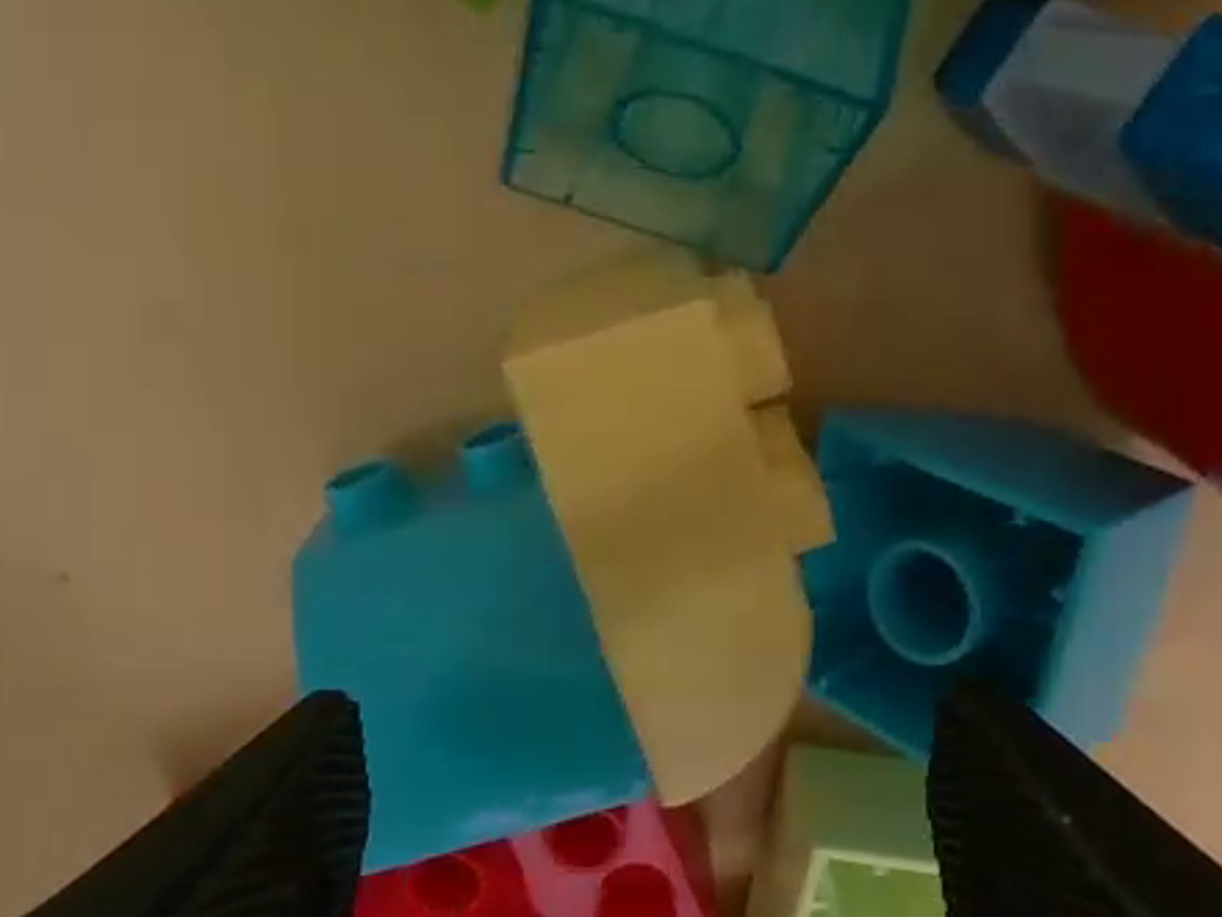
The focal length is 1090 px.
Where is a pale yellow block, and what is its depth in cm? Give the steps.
Position in the image: (671, 524)
Edge pixels: (575, 561), (816, 472)
Size in the image = sqrt((816 - 575)**2 + (561 - 472)**2) = 257 px
True size ~ 2.6 cm
Depth = focal length * true size / size in the image = 1090 * 2.6 / 257 = 11.0 cm
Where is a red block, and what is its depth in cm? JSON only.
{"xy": [516, 910], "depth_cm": 12.1}
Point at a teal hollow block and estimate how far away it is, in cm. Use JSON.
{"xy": [985, 566], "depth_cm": 11.4}
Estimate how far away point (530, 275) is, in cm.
12.8
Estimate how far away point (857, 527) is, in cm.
12.3
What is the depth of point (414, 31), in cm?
12.1
